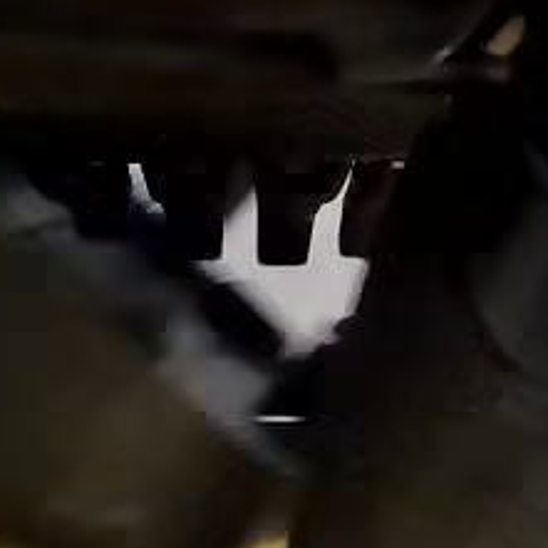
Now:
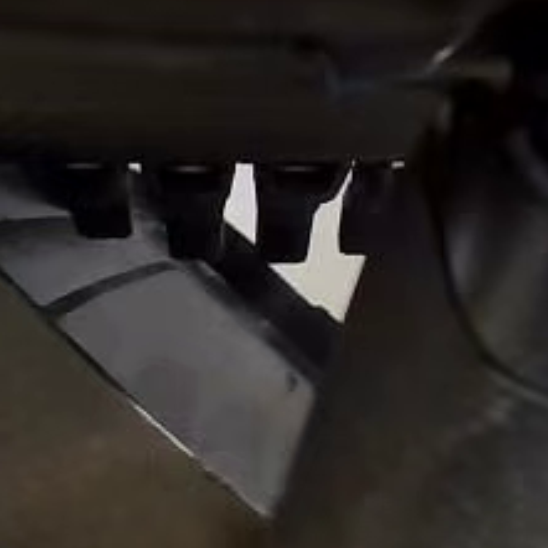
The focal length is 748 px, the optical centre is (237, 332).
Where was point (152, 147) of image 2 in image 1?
on the gripper
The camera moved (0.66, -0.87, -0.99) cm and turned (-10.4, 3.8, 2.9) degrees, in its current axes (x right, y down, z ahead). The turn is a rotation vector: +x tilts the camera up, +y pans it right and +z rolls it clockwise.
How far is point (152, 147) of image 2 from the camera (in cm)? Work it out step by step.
In image 1: it moves with the camera, so can't triangulate
Estimated depth ≈ 7.9 cm
